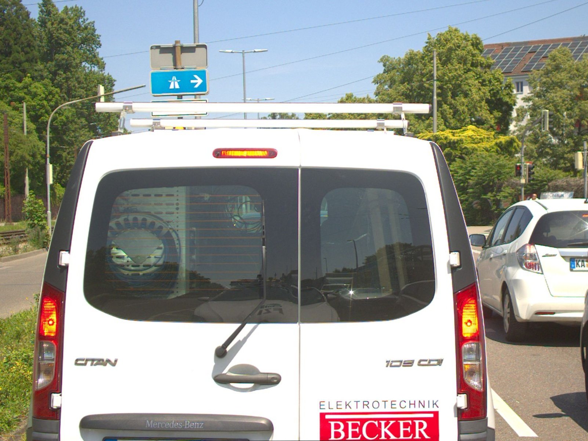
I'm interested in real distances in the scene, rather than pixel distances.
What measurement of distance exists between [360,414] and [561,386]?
20.9 feet

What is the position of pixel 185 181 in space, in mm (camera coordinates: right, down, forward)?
(-385, -137, 4469)

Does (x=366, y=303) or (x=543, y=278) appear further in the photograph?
(x=543, y=278)

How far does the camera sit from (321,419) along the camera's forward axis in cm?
441

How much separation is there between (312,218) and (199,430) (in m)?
0.84

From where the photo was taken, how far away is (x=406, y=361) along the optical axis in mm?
4437

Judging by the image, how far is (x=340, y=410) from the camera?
441cm

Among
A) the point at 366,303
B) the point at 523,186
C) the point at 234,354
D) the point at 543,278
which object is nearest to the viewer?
the point at 234,354

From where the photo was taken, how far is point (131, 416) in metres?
4.40

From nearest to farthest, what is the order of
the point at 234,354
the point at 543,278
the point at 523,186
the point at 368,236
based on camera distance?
the point at 234,354
the point at 368,236
the point at 543,278
the point at 523,186

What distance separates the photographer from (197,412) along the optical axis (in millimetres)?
4377

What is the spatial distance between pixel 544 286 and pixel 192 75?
14.8m

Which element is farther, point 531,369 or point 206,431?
point 531,369

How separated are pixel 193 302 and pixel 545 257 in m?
8.72

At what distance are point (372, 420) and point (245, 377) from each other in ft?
1.53

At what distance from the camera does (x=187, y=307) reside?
4.59 m

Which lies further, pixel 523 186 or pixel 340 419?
pixel 523 186

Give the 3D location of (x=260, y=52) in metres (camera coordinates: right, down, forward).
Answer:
(-1.62, -8.03, 60.40)

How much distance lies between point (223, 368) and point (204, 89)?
22259 millimetres

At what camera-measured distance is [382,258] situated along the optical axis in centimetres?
478

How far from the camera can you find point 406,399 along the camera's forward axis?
14.6ft

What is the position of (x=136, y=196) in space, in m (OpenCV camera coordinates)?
(-0.57, -0.09, 4.53)

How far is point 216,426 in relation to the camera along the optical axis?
4.38 m
